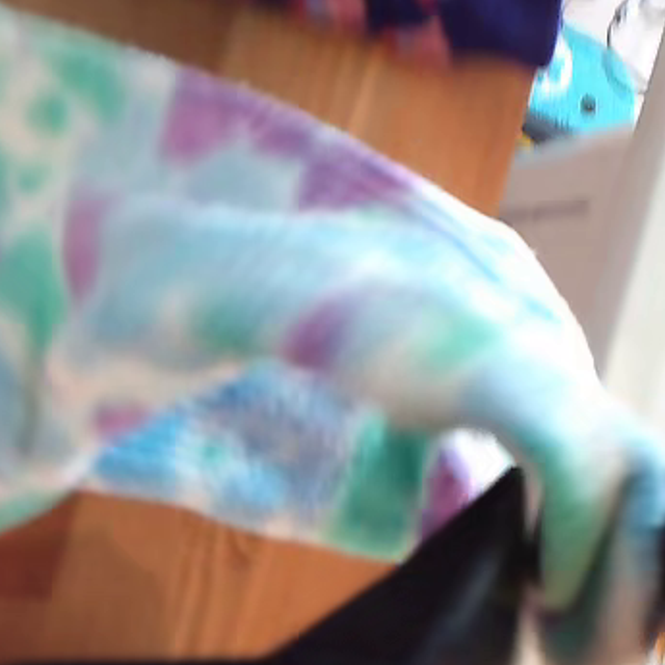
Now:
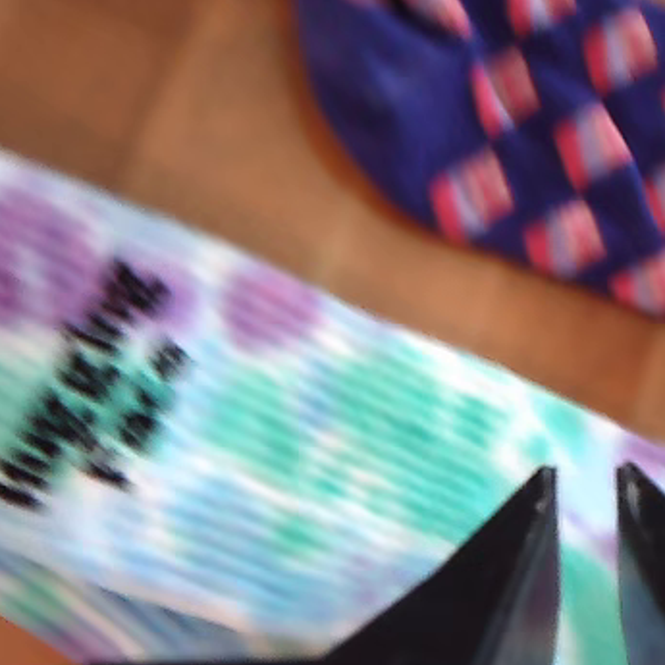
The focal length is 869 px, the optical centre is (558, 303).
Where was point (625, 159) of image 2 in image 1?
out of view
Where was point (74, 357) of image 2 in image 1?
out of view
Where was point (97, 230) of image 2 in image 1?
out of view
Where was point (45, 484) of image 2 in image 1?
out of view
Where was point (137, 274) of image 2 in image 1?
out of view
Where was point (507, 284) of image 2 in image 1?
out of view
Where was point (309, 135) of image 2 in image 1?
out of view
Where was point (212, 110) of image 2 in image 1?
out of view
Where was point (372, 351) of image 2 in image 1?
out of view
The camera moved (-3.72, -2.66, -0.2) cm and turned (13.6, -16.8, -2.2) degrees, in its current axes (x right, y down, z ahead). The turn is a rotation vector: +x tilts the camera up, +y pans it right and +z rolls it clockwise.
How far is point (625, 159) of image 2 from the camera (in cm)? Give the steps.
In image 1: out of view, so can't triangulate
Depth ≈ 23.5 cm
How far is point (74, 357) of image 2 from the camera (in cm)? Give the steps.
In image 1: out of view, so can't triangulate
Depth ≈ 18.2 cm
